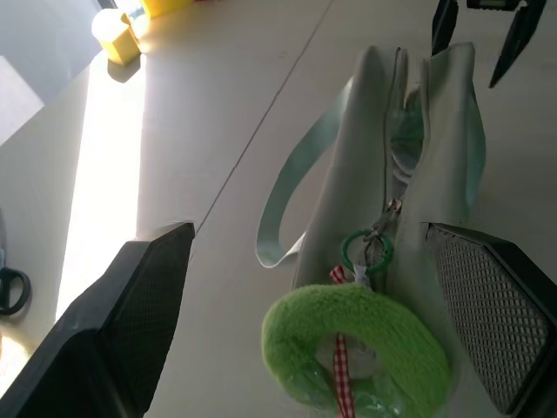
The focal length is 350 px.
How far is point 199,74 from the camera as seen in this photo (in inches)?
22.22

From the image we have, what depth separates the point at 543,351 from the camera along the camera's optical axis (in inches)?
2.37

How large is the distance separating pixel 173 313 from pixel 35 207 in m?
0.47

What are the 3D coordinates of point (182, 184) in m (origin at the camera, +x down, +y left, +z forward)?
(-0.031, 0.119, 0.423)

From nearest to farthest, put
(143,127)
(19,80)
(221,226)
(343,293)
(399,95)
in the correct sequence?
(343,293) < (399,95) < (221,226) < (143,127) < (19,80)

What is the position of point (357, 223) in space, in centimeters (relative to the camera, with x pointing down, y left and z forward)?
(0.7, -3.8, 16.5)

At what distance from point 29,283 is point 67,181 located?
5.92 inches

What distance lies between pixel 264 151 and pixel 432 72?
24.1cm

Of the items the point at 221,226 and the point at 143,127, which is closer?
the point at 221,226

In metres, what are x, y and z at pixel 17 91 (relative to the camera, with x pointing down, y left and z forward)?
(-0.272, 0.601, 0.783)

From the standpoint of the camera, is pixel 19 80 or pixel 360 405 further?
pixel 19 80

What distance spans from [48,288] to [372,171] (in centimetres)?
37.2

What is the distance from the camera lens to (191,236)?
0.10m

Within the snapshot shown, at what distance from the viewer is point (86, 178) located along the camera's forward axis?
18.21 inches

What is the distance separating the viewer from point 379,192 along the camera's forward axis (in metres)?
0.18

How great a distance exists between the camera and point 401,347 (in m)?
0.13

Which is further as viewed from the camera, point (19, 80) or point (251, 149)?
point (19, 80)

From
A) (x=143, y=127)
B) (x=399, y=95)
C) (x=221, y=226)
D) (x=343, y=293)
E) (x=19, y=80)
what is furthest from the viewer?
(x=19, y=80)

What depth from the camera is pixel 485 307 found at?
2.91 inches

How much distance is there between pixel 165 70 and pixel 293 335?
57.9cm

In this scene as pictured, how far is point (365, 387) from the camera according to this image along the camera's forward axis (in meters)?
0.14

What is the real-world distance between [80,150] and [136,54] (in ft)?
0.81

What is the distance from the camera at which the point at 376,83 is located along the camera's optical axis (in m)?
0.22
